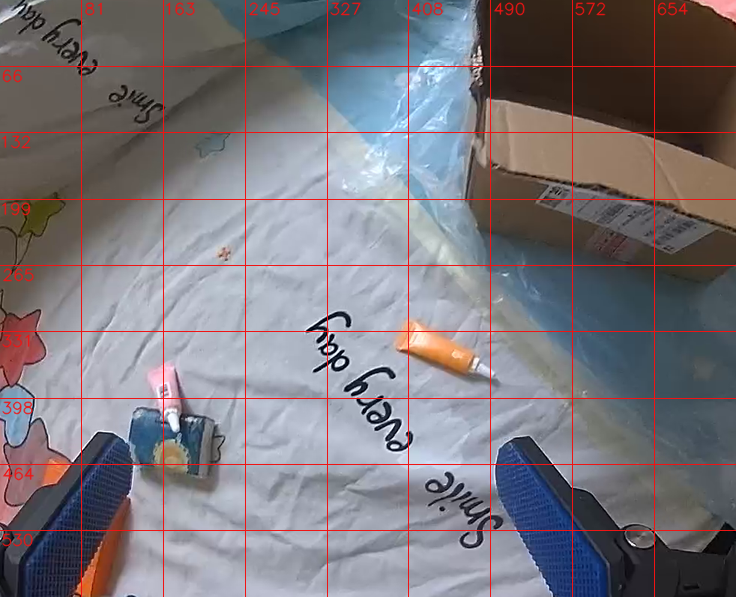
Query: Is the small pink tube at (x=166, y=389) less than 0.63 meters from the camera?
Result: Yes
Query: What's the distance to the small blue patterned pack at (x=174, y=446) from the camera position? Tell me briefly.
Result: Close to 0.303 meters.
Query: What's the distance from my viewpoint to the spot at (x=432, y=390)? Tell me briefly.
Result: Around 0.326 meters.
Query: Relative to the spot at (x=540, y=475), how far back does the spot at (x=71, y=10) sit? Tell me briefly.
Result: Just about 0.193 meters.
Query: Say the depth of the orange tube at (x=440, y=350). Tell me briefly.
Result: About 0.329 meters from the camera.
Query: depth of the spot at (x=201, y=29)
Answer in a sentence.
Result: I'd estimate 0.367 meters.
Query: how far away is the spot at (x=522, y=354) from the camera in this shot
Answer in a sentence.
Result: I'd say 0.329 meters.
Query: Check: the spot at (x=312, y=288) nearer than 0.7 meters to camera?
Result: Yes
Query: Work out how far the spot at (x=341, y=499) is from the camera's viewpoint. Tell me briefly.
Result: Roughly 0.305 meters from the viewpoint.
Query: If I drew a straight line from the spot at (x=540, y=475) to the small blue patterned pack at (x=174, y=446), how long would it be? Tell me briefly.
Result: Straight line: 0.283 meters.
